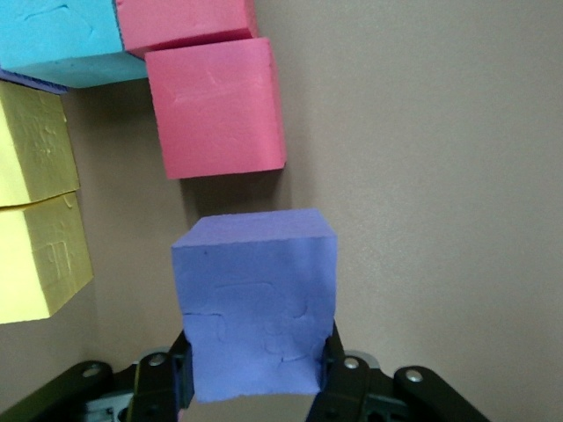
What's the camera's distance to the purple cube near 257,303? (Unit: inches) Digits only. 4.9
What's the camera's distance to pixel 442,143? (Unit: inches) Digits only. 8.5
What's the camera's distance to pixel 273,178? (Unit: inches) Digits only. 8.9
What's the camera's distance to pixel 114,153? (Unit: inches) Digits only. 8.9
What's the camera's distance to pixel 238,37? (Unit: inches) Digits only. 6.3
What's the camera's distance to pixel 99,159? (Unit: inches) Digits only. 9.0
